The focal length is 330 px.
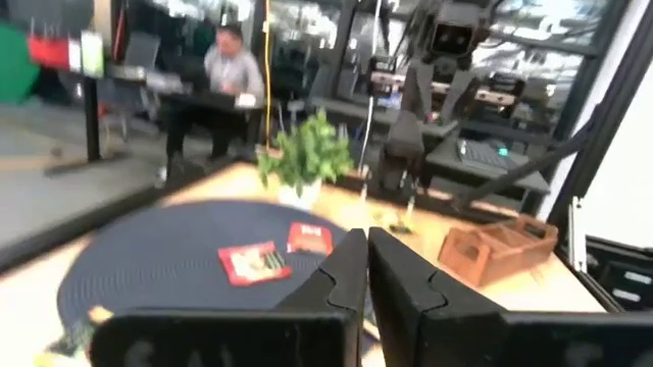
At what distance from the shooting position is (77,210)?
1.855 metres

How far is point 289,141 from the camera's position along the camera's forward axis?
1.847 feet

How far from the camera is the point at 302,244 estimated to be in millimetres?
488

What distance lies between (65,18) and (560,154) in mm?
3135

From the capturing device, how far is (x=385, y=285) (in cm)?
8.4

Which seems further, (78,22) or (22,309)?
(78,22)

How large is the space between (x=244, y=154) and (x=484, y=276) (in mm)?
585

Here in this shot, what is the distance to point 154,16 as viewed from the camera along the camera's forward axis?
8.717 feet

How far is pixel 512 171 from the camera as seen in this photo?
68.9cm

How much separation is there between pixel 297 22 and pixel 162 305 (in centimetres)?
331.1

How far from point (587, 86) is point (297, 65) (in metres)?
2.689

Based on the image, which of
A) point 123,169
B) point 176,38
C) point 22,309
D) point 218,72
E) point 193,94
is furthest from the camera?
point 176,38

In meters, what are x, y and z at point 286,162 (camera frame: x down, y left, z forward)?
(-0.041, 0.074, 0.560)

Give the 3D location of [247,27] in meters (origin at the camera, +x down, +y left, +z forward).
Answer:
(-1.303, 0.670, 2.676)

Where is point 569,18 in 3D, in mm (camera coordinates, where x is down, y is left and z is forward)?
(-1482, -2115, 2879)

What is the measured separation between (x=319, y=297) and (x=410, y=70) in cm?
37.3

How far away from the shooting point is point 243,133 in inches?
87.31

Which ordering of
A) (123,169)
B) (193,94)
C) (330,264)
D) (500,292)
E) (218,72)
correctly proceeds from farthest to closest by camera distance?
1. (123,169)
2. (218,72)
3. (193,94)
4. (500,292)
5. (330,264)

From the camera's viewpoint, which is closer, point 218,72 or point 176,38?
point 218,72

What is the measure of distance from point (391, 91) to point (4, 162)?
114.09 inches

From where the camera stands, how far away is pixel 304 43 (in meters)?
3.232

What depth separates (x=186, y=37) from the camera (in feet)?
9.309
